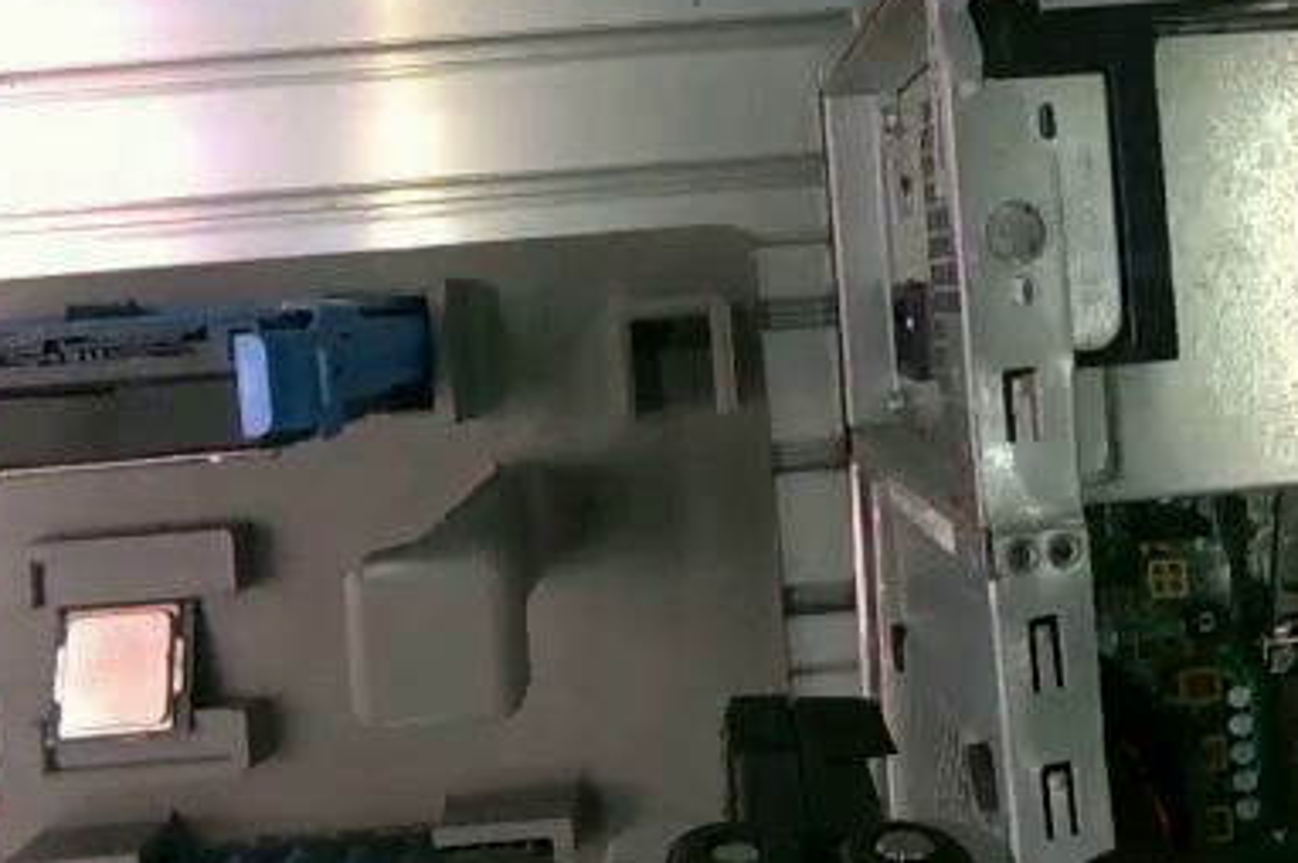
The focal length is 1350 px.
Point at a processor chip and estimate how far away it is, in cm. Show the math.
Position in the image: (124, 657)
Endpoints: (56, 672), (185, 672)
Size in the image = 185 - 56 = 129 px
True size ≈ 3.4 cm
Distance = focal length × true size / size in the image = 1350 × 3.4 / 129 = 35.6 cm
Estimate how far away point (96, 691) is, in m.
0.35
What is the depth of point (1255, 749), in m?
0.36
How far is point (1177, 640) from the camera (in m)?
0.36
